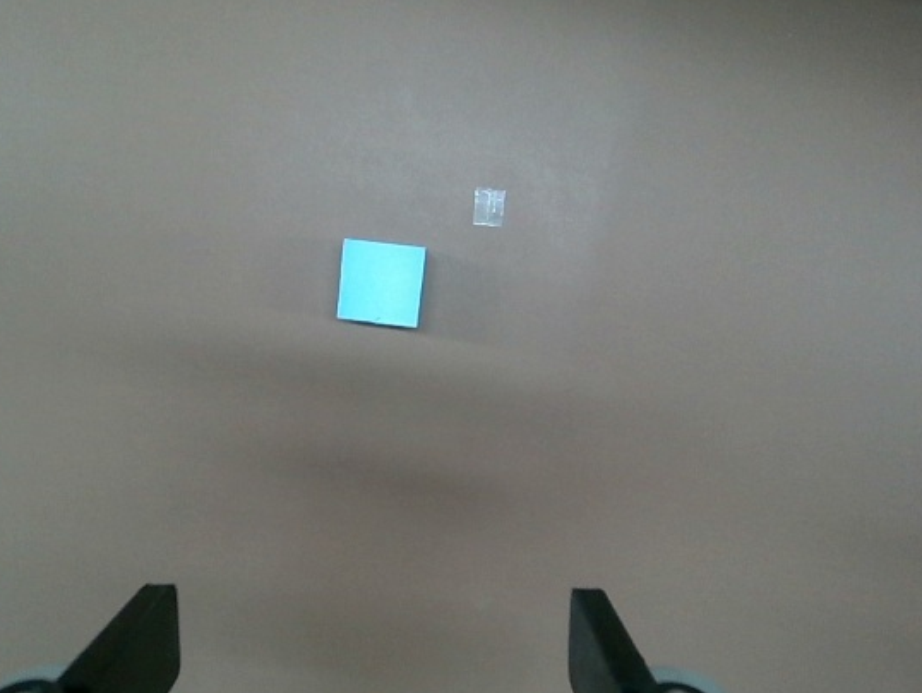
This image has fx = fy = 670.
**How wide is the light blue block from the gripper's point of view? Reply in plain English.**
Width-wise, the light blue block comes in at 66 mm.

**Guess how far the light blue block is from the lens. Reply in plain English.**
The camera depth at the light blue block is 535 mm.

